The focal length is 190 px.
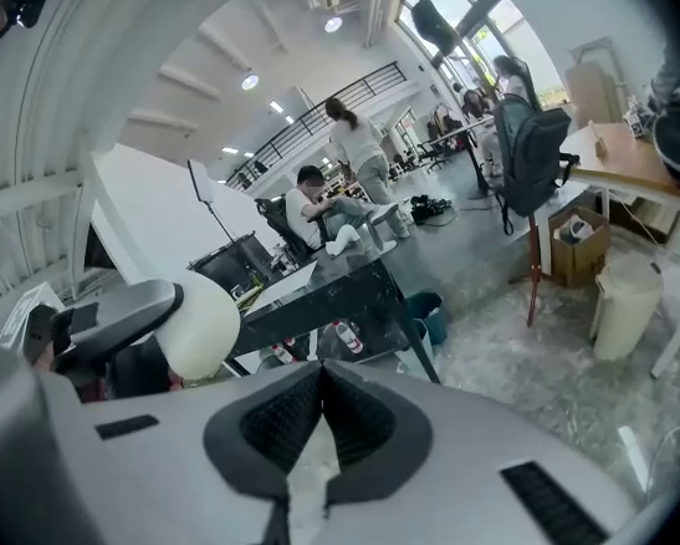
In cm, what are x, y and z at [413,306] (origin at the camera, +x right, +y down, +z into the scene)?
(49.7, 23.0, 123.1)

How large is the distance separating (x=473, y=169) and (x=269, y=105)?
637.5 cm

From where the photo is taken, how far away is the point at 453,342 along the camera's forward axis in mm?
1097

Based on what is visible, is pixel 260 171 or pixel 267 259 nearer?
pixel 267 259

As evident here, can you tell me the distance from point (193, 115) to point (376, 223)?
23.882ft

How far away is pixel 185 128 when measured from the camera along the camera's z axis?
4.046 metres

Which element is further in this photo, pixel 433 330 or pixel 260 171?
pixel 260 171

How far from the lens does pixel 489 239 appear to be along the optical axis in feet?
3.952

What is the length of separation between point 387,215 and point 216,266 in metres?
1.811

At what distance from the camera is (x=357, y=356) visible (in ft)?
3.146

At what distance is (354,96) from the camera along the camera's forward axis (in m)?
4.601

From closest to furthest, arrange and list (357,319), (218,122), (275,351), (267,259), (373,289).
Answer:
(373,289) < (275,351) < (357,319) < (267,259) < (218,122)

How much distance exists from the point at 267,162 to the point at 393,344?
23.208 ft

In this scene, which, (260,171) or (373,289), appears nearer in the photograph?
(373,289)

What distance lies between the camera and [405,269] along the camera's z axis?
1.539m

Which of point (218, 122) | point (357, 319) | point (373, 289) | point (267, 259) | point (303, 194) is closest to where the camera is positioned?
point (373, 289)

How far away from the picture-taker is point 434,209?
2078mm

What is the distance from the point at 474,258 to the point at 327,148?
595.0cm

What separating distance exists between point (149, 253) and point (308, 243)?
58.49 inches

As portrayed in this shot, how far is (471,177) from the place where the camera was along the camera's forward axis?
2.432m

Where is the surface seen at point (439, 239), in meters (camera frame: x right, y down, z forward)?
(0.910, -0.296, 1.616)

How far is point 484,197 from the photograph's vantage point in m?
1.729

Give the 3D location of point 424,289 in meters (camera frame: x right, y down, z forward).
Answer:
(0.569, 0.113, 1.219)
